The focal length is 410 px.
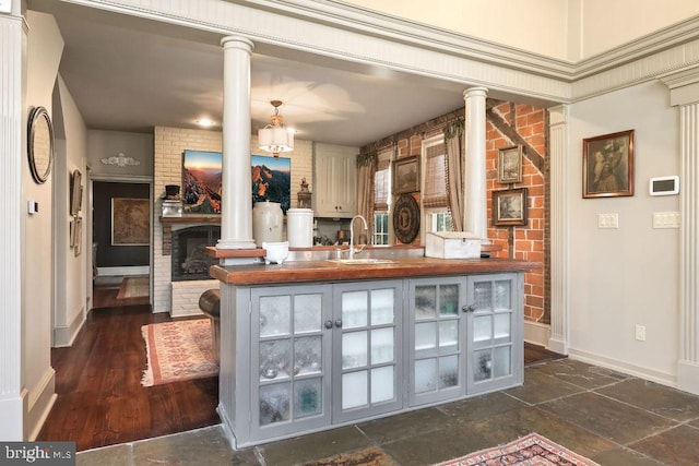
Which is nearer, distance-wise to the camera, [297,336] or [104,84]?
[297,336]

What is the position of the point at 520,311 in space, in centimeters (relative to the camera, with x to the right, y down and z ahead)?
(131, 60, 317)

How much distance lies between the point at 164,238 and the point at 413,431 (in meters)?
5.25

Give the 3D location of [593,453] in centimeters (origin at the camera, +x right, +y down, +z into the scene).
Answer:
(133, 120, 224)

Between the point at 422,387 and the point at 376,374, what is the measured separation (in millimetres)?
385

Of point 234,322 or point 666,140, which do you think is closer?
point 234,322

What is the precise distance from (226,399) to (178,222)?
14.5 ft

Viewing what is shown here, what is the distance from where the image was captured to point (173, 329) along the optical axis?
205 inches

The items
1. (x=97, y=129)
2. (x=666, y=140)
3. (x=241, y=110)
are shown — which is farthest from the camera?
(x=97, y=129)

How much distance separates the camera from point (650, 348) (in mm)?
3367

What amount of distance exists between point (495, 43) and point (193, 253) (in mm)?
5200

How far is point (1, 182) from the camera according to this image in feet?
7.05

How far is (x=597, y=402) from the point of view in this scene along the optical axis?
9.56 ft

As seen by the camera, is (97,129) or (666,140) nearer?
(666,140)

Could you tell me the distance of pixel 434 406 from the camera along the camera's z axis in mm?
2799

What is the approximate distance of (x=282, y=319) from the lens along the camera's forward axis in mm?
2357

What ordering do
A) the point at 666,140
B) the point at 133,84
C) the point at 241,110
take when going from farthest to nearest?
the point at 133,84 > the point at 666,140 > the point at 241,110

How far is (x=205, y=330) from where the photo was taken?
203 inches

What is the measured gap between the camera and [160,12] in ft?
7.99

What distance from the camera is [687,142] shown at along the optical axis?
10.1ft

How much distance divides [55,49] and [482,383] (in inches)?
162

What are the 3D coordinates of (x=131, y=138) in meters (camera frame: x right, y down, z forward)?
(-3.51, -1.53, 6.64)

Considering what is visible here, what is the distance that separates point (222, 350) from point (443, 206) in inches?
155
